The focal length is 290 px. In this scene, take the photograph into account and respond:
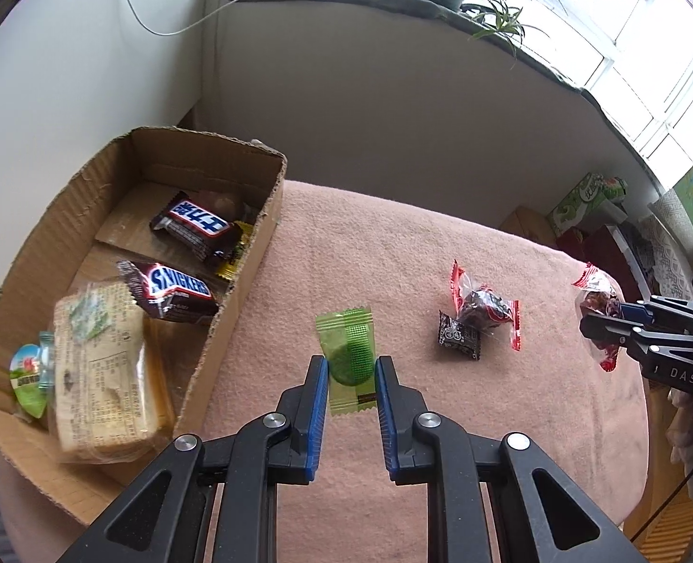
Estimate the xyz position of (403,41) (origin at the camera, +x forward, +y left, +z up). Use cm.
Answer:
(42.8, -11.0, 47.6)

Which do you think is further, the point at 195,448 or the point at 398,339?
the point at 398,339

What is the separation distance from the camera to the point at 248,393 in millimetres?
169

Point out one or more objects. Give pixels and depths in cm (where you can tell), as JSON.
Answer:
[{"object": "small jelly cup", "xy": [27, 377]}, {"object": "wrapped cracker pack", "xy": [102, 377]}, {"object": "pink cloth", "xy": [404, 257], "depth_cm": 25.3}, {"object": "cardboard box", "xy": [243, 277]}, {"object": "green-wrapped snack", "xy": [350, 361], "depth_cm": 11.8}, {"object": "small black packet", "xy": [457, 336], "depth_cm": 21.5}]

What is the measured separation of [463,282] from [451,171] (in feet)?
2.007

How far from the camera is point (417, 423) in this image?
0.245ft

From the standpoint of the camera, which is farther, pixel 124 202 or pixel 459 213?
pixel 459 213

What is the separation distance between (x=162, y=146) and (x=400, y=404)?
0.257 metres

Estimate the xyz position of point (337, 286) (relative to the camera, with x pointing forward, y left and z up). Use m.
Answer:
(0.223, 0.007, -0.004)

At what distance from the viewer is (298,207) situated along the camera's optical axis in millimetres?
250

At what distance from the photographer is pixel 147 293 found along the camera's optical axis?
120mm

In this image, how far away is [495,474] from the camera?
0.060 m

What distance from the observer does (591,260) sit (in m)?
0.650

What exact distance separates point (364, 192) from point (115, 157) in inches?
27.53

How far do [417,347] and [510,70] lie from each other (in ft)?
2.089

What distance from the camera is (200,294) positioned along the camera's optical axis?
0.158m

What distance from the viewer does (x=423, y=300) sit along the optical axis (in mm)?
236

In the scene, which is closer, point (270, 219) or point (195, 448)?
point (195, 448)
